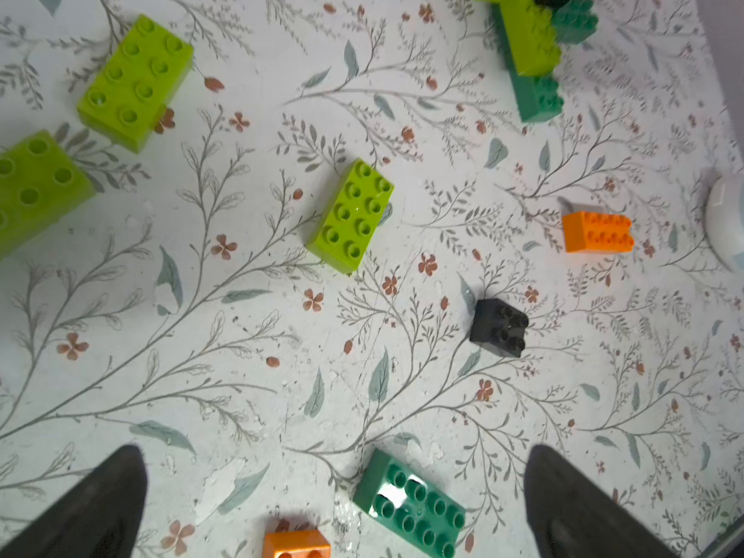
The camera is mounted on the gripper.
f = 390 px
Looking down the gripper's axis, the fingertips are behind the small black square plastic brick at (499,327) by 0.16 m.
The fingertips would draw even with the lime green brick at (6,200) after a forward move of 0.11 m.
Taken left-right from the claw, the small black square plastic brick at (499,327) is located 0.11 m right.
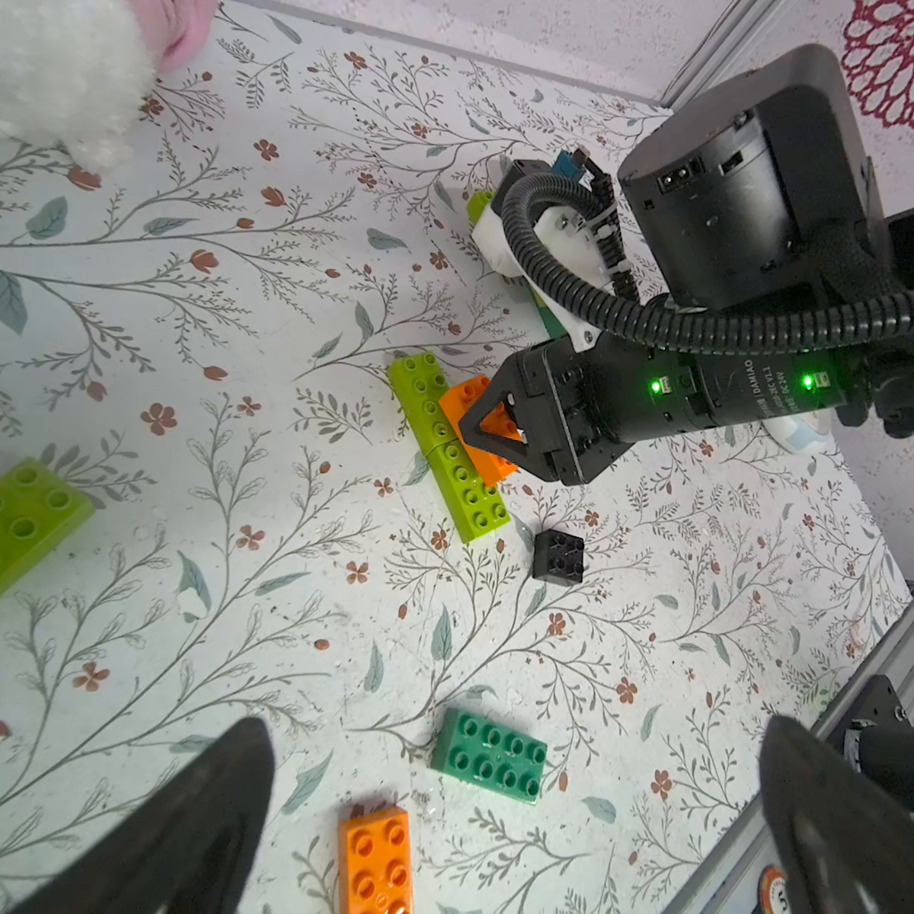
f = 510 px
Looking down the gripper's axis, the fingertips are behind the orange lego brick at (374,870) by 0.08 m.
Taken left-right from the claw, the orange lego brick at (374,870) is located 0.07 m left.
